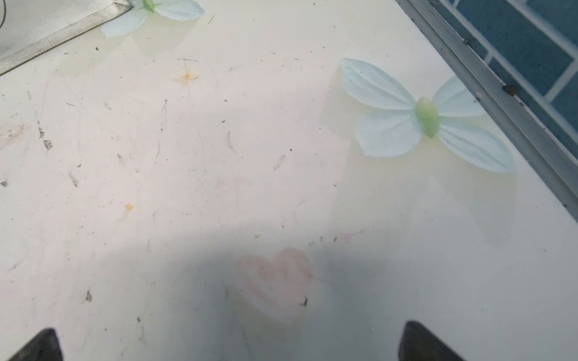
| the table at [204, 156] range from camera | 8 inches |
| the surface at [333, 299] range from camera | 7 inches |
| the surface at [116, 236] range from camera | 7 inches |
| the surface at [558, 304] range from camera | 7 inches |
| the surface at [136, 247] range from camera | 7 inches |
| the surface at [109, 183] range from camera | 7 inches |
